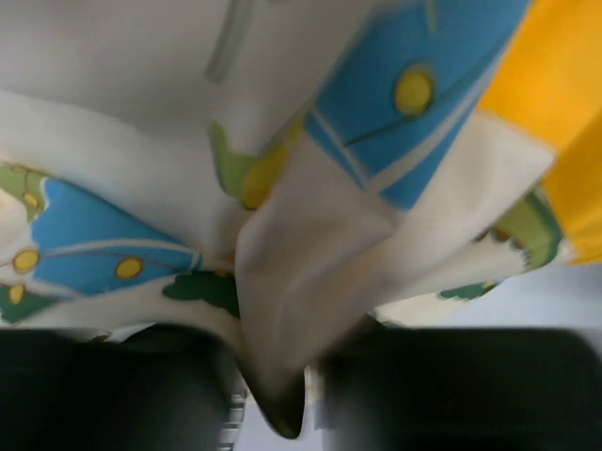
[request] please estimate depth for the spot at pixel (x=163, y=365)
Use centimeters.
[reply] That's 6.8 cm.
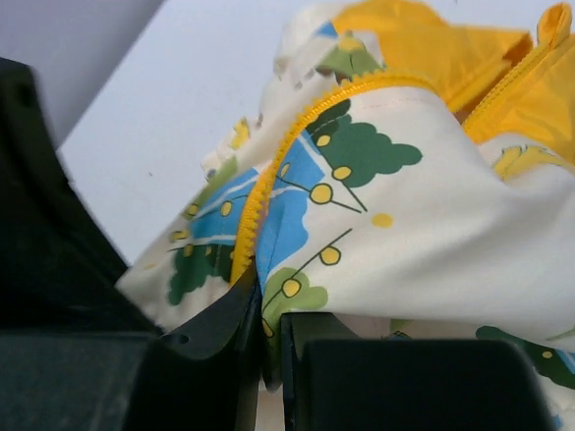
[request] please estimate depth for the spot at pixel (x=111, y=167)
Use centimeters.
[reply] That's 56.7 cm.
